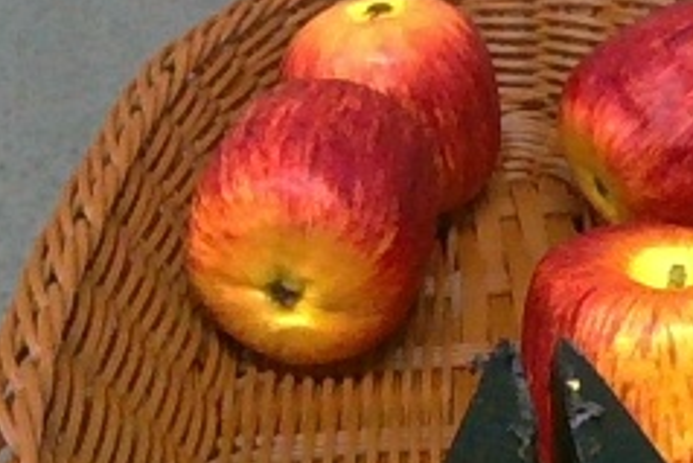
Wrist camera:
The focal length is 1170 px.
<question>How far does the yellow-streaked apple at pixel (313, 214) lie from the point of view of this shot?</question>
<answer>approximately 29 centimetres</answer>
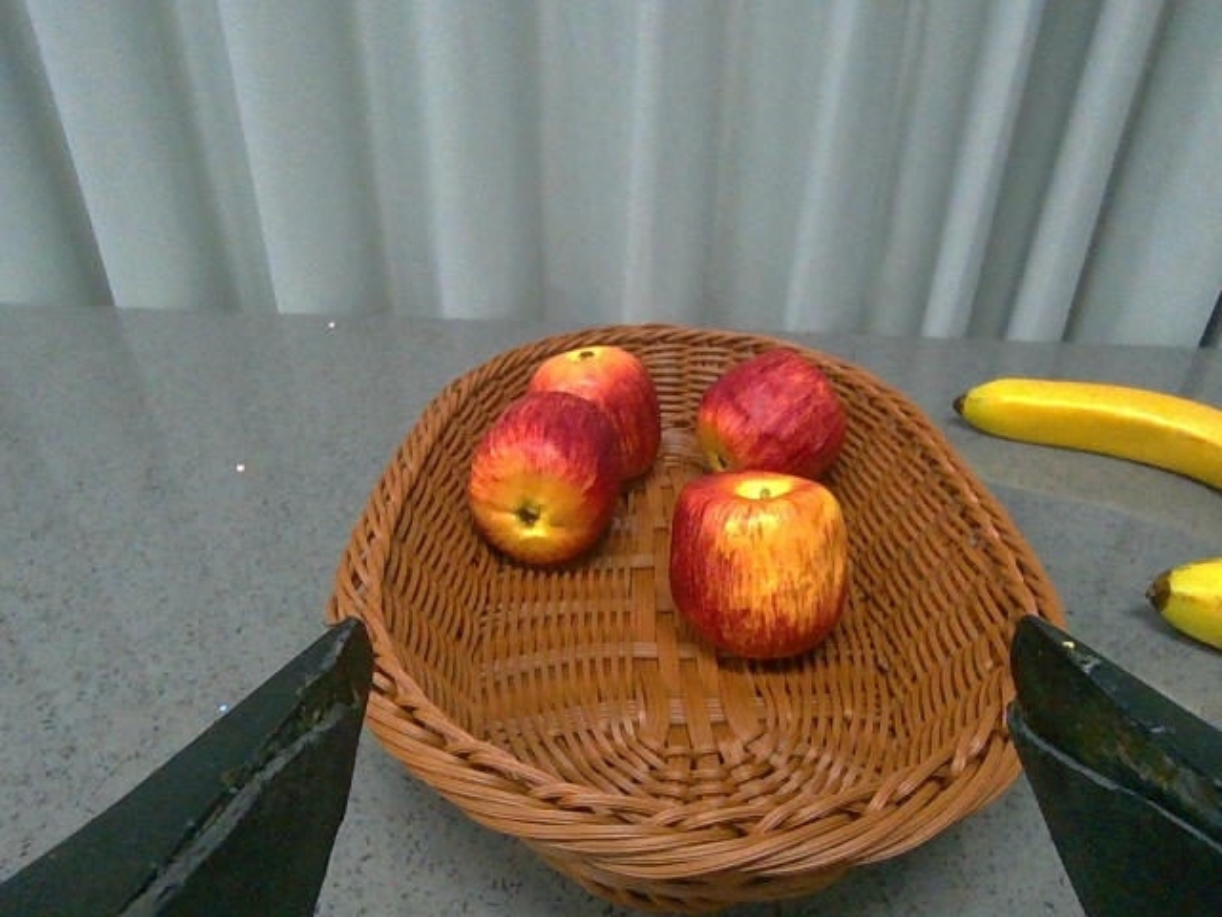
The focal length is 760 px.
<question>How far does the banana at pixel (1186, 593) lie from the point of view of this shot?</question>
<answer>approximately 32 centimetres</answer>
